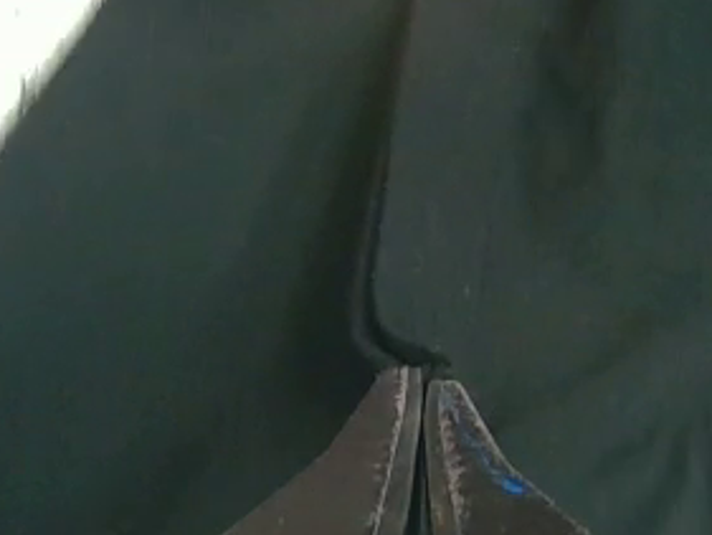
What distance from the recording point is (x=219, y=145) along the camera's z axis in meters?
0.183

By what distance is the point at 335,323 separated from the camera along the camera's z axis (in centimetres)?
19.3

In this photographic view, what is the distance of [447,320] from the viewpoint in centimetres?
19.6

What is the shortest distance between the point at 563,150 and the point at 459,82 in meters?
0.027

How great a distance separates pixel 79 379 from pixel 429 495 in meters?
0.095

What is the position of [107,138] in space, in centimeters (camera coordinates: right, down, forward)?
(-4.3, -2.3, 17.7)

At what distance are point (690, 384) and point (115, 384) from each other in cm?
12.4

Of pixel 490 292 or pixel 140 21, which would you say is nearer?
pixel 140 21

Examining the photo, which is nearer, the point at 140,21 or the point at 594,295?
the point at 140,21

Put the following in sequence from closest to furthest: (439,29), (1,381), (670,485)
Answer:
(1,381), (439,29), (670,485)

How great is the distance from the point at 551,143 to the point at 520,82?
0.014 meters

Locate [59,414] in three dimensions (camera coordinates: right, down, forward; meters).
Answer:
(-0.051, 0.026, 0.177)

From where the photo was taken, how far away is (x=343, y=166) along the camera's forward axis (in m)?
0.191

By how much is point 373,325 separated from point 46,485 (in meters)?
0.065

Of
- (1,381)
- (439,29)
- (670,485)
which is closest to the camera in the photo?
(1,381)

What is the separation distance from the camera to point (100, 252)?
0.178 m

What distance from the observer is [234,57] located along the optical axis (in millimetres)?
183

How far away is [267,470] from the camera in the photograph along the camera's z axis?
19.0 cm

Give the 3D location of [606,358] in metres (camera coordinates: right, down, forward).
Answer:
(0.054, 0.019, 0.208)

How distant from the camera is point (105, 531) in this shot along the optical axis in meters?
0.181

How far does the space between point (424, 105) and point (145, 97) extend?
0.053 meters

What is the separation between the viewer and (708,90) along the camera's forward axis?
8.45 inches

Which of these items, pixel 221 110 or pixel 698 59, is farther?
pixel 698 59
